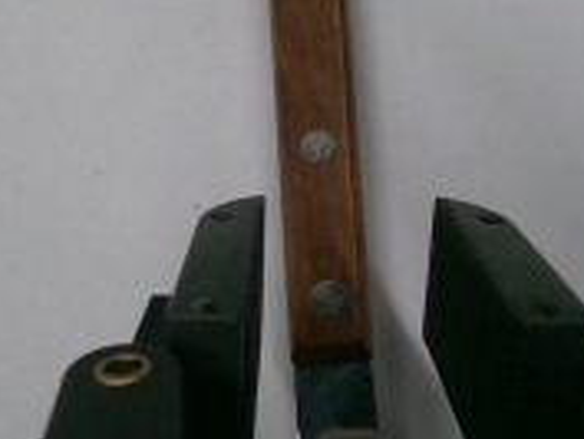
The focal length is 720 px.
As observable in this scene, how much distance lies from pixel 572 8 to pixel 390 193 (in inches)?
2.16

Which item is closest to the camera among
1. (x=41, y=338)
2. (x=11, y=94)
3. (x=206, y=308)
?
(x=206, y=308)

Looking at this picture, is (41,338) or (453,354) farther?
(41,338)

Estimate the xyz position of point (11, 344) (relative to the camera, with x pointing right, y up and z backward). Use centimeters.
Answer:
(-5.1, -2.3, -13.0)

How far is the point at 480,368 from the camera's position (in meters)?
0.079

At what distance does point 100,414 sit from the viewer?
6.4 cm

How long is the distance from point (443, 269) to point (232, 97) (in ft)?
0.228

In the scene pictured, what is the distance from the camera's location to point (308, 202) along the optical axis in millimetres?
124

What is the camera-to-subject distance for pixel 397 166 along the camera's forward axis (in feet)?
0.443

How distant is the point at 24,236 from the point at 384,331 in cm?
7.1

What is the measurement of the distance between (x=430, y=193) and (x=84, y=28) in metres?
0.085

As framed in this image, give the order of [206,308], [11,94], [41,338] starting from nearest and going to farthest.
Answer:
[206,308] < [41,338] < [11,94]

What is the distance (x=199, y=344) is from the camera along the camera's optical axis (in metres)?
0.074

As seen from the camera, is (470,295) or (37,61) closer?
(470,295)

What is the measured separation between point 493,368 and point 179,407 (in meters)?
0.033

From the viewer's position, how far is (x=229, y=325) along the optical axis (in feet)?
0.240

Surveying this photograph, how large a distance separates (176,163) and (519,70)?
0.228 feet

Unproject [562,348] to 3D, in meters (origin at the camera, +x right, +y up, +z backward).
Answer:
(0.026, -0.012, -0.070)

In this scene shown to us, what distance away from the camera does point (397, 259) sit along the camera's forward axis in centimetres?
12.8

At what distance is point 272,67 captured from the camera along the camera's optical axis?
0.483 feet

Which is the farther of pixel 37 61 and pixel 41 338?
pixel 37 61

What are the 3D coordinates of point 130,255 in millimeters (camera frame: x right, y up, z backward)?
(-30, -7, -134)

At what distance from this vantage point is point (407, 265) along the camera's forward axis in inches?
5.02
